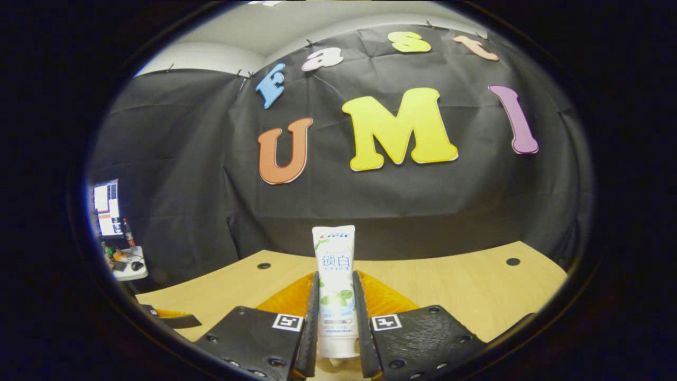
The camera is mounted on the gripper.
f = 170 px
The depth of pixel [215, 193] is 0.749 meters.
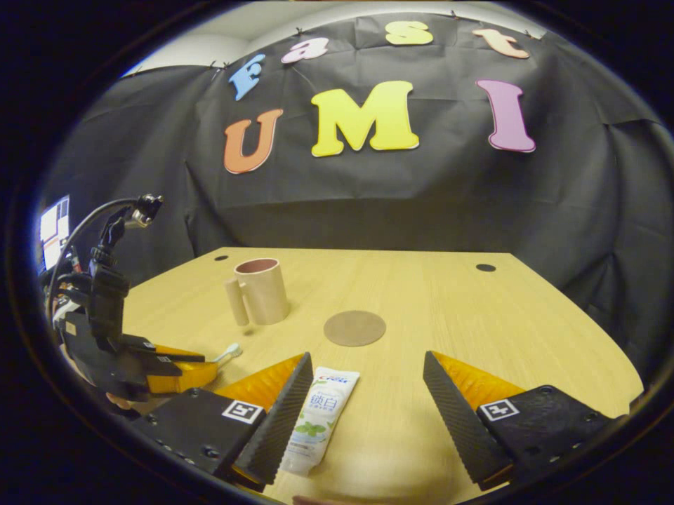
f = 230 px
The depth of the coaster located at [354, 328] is 0.328 meters.
